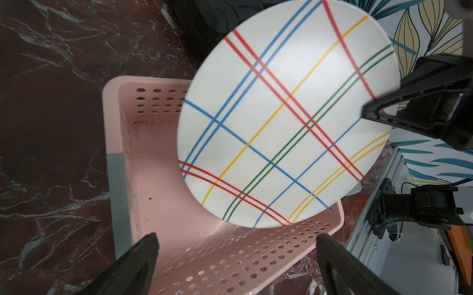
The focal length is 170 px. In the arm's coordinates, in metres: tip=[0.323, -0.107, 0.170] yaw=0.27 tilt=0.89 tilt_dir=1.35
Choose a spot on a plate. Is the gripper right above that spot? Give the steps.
Plate: at (278, 146)
Where the gripper would land: (179, 217)
Offset right in the picture ≈ 0.074 m
Offset up in the picture ≈ 0.073 m
Picture right, in the arm's axes = (cos(yaw), sin(yaw)) = (cos(0.27), sin(0.27)) = (0.964, 0.267)
Picture up, in the arm's axes = (-sin(yaw), cos(yaw)) = (-0.267, 0.964)
Move = offset right × picture right + offset up × picture up = 0.074 × (0.964, 0.267) + 0.073 × (-0.267, 0.964) = (0.052, 0.090) m
Goal = tip + move = (0.323, -0.107) + (0.052, 0.090) = (0.375, -0.017) m
Length of the move = √(0.052² + 0.090²) = 0.104 m
Lined up (within 0.02 m)? 0.104 ≥ 0.02, so no
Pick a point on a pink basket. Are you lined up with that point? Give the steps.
Pink basket: at (217, 257)
Where the gripper would land: (179, 217)
Offset right in the picture ≈ 0.052 m
Offset up in the picture ≈ -0.050 m
Picture right, in the arm's axes = (cos(yaw), sin(yaw)) = (cos(0.27), sin(0.27)) = (0.964, 0.267)
Picture up, in the arm's axes = (-sin(yaw), cos(yaw)) = (-0.267, 0.964)
Move = offset right × picture right + offset up × picture up = 0.052 × (0.964, 0.267) + (-0.050) × (-0.267, 0.964) = (0.063, -0.034) m
Goal = tip + move = (0.323, -0.107) + (0.063, -0.034) = (0.386, -0.141) m
Length of the move = √(0.063² + (-0.034)²) = 0.072 m
Lined up (within 0.02 m)? 0.072 ≥ 0.02, so no
